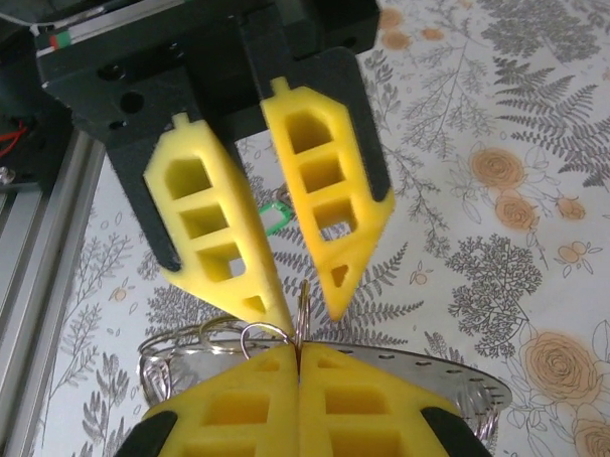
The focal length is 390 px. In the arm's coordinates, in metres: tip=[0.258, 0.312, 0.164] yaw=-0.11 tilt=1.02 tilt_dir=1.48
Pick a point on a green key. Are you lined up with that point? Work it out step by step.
Green key: at (277, 216)
Where the gripper would land if lowered vertically: (305, 425)
Offset right in the picture: about -0.016 m
Offset up in the picture: about 0.138 m
Picture right, in the arm's axes = (cos(yaw), sin(yaw)) = (cos(-0.11), sin(-0.11)) = (0.994, -0.110)
Picture up, in the arm's axes = (-sin(yaw), cos(yaw)) = (0.110, 0.994)
Move = offset right * picture right + offset up * picture up = -0.016 * (0.994, -0.110) + 0.138 * (0.110, 0.994) = (-0.001, 0.139) m
New position = tip + move = (0.258, 0.312) + (-0.001, 0.139) = (0.257, 0.451) m
Distance to move = sqrt((-0.001)^2 + 0.139^2) = 0.139 m
Lined up (within 0.02 m)? 0.139 >= 0.02, so no
